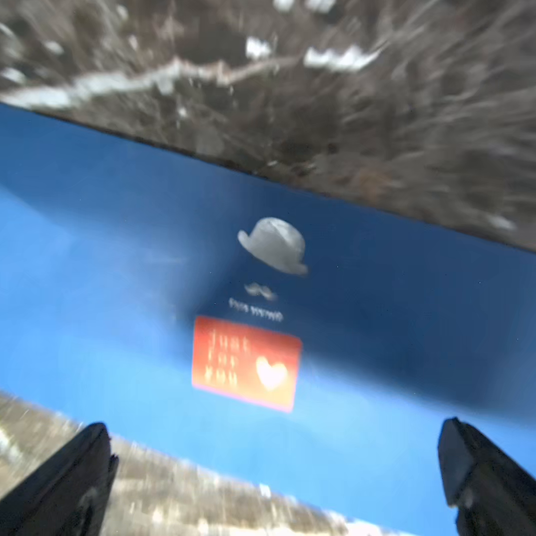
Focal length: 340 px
Which side of centre, left or right, is the only one the navy blue paper envelope is present in?
left
If the navy blue paper envelope were pushed directly toward the centre of the photo, which way would it move in the image, left or right?
right
